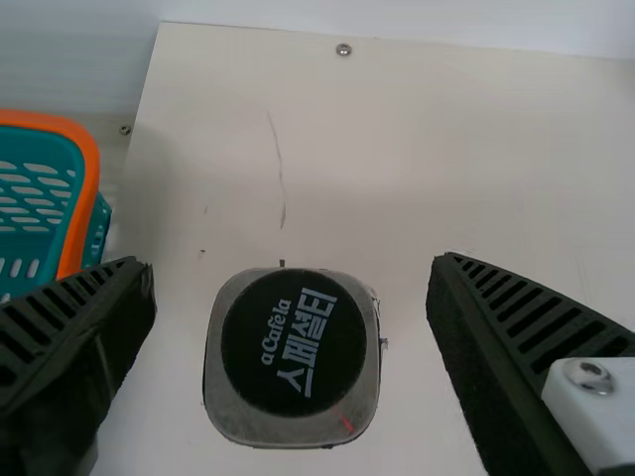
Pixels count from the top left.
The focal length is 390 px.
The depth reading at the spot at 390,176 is 12.4 inches.
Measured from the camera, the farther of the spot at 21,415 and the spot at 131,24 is the spot at 131,24.
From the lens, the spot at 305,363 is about 3.9 inches away.
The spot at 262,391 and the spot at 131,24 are 15.1 inches apart.
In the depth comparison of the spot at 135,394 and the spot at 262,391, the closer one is the spot at 262,391.
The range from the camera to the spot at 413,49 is 14.3 inches.
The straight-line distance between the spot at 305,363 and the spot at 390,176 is 9.3 inches.
